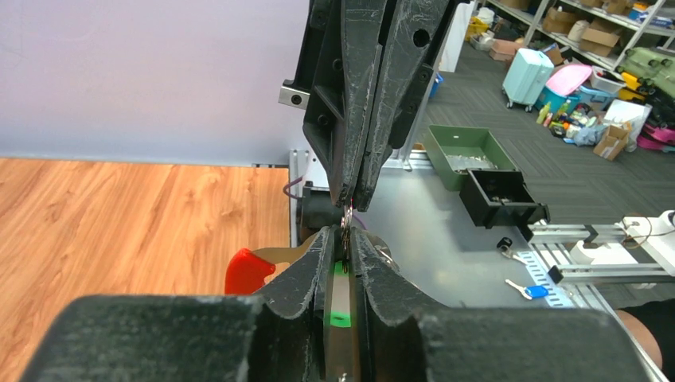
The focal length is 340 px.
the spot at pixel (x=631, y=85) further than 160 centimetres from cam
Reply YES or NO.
YES
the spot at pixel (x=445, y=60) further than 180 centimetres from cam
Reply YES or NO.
YES
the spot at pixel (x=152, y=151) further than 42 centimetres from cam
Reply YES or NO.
YES
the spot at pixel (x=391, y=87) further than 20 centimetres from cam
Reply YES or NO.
NO
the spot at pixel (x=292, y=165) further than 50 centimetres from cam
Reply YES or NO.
YES
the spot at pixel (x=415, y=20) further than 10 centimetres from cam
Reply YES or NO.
YES
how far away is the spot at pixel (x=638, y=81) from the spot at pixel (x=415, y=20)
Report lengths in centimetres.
Around 447.6 centimetres
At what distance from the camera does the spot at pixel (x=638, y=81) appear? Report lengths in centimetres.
Around 338.8 centimetres
